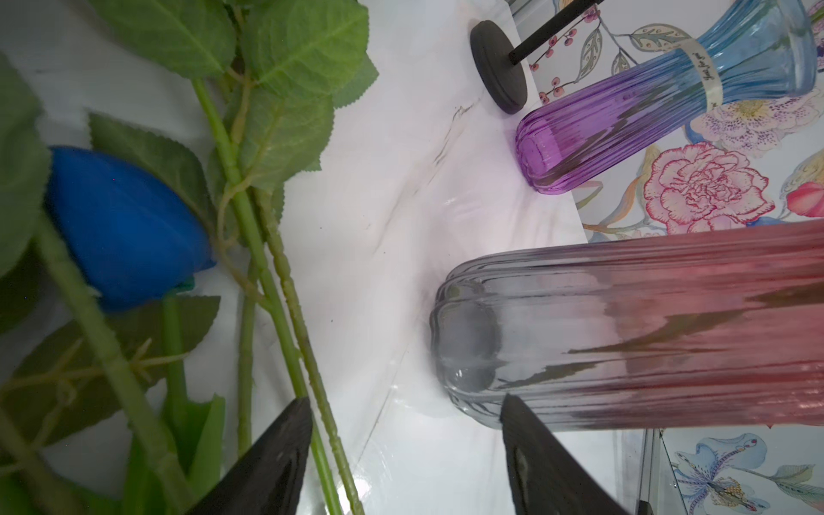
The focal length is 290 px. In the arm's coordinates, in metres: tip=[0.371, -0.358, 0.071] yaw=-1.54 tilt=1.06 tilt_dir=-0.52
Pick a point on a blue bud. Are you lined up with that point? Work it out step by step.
Blue bud: at (124, 227)
Where the gripper would land if lowered vertically: (326, 402)
Gap right in the image ≈ -0.081 m
Gap up in the image ≈ 0.046 m
Image right, in the arm's axes = (cos(yaw), sin(yaw)) = (cos(-1.54), sin(-1.54)) = (0.031, -1.000)
Image up, in the arm's axes = (-sin(yaw), cos(yaw)) = (1.000, 0.031)
Move = gap right * image right + gap up * image up = -0.081 * (0.031, -1.000) + 0.046 * (1.000, 0.031) = (0.043, 0.082) m
Goal = tip + move = (0.371, -0.358) + (0.043, 0.082) = (0.414, -0.276) m
Distance to move = sqrt(0.043^2 + 0.082^2) = 0.093 m
Lined up (within 0.02 m)? 0.093 >= 0.02, so no
